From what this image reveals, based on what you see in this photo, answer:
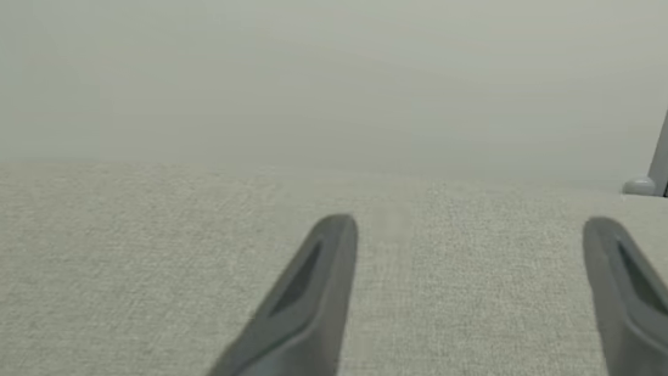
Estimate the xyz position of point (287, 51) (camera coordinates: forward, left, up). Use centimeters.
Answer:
(69.9, 4.7, 15.2)

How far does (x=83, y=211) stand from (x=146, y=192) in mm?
37

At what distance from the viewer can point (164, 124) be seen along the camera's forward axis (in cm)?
77.8

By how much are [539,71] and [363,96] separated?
205 mm

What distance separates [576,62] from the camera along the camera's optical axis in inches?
24.71

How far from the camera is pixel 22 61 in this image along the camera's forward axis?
77.3cm

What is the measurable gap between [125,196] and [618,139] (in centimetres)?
52.8

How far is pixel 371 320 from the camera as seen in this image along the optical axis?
11.19 inches

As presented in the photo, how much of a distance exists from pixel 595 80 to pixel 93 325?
0.55 metres

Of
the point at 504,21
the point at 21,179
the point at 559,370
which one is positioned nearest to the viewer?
the point at 559,370

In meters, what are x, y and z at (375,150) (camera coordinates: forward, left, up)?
(0.735, -0.052, 0.046)

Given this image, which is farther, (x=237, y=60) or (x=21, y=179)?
(x=237, y=60)

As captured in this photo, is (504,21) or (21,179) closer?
(21,179)

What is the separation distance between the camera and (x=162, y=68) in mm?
741

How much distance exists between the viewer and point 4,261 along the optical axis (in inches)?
13.72

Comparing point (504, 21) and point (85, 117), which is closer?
point (504, 21)

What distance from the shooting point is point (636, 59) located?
0.61 meters

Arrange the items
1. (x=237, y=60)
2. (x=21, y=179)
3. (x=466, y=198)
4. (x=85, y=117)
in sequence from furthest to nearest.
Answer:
(x=85, y=117) → (x=237, y=60) → (x=21, y=179) → (x=466, y=198)

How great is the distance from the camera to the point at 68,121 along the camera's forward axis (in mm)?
802

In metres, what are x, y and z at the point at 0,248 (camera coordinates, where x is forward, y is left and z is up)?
(0.360, 0.170, -0.032)

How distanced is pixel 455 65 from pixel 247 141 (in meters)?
0.27

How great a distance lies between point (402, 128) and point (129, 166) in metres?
0.34

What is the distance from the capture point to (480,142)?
70.0 cm
